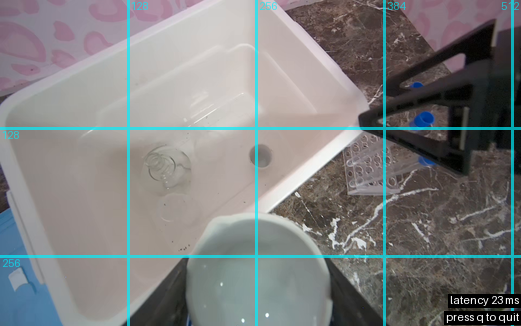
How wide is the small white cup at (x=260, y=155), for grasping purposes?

0.046 m

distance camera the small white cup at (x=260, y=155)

0.357 m

